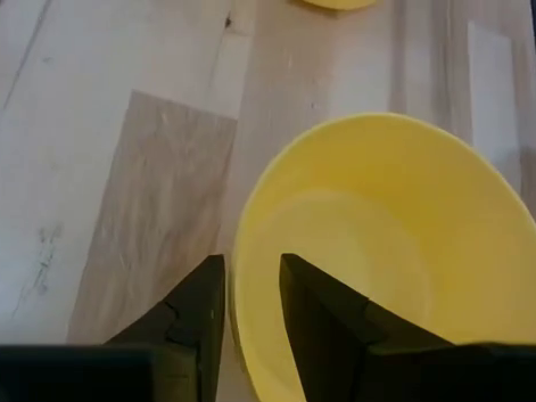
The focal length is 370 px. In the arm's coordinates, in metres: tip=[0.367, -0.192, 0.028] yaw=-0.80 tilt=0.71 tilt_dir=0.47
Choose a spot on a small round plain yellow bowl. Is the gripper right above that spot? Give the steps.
Small round plain yellow bowl: at (389, 251)
Going straight down, the gripper lands at: (226, 287)
Error right in the image ≈ 0.070 m
Error up in the image ≈ 0.015 m
Image right, in the arm's axes = (cos(yaw), sin(yaw)) = (cos(-0.80), sin(-0.80)) = (0.697, -0.717)
Image up, in the arm's axes = (-sin(yaw), cos(yaw)) = (0.717, 0.697)
Move = error right × image right + error up × image up = 0.070 × (0.697, -0.717) + 0.015 × (0.717, 0.697) = (0.060, -0.040) m
New position = tip + move = (0.367, -0.192) + (0.060, -0.040) = (0.427, -0.232) m
Length of the move = √(0.060² + (-0.040)²) = 0.072 m
Lined up (within 0.02 m)? 0.072 ≥ 0.02, so no
